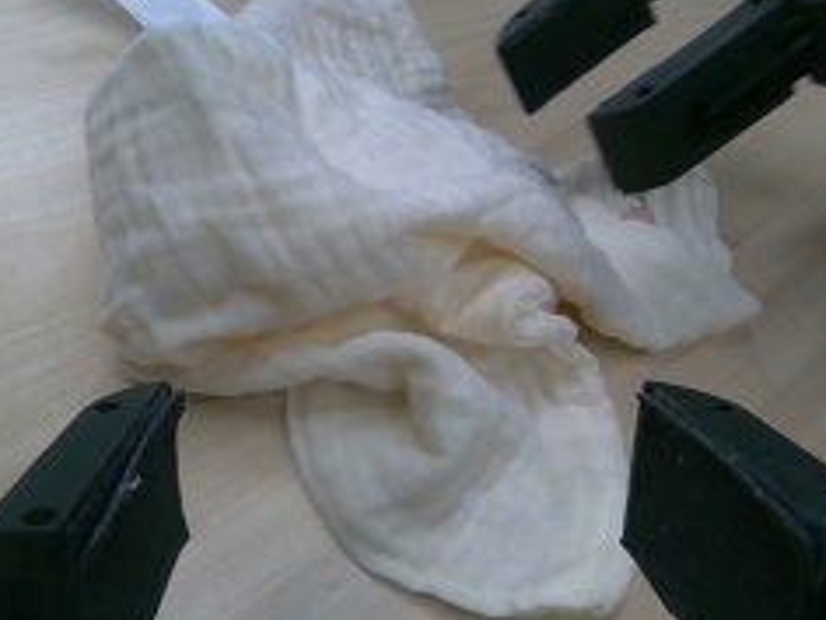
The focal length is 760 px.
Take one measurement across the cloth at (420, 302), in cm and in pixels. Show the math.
True size ≈ 14.3 cm
Endpoints: (88, 106), (615, 418)
Size in pixels = √((615 − 88)² + (418 − 106)²) = 612 px
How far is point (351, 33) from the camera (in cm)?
22.1
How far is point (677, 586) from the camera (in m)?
0.089
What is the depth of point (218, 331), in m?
0.161
